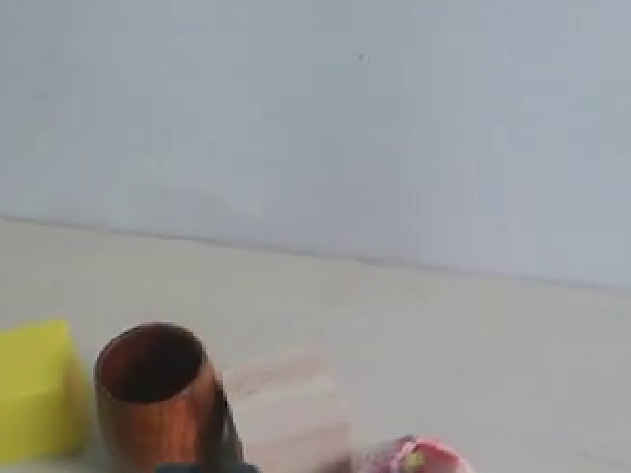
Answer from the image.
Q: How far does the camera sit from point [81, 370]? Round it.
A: That's 60cm.
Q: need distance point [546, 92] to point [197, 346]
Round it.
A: Straight line: 25cm.
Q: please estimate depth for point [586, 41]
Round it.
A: Somewhere near 56cm.
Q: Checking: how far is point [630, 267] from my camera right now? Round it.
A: Depth: 65cm.
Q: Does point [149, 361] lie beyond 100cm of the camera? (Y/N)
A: N
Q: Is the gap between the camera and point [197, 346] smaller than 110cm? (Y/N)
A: Y
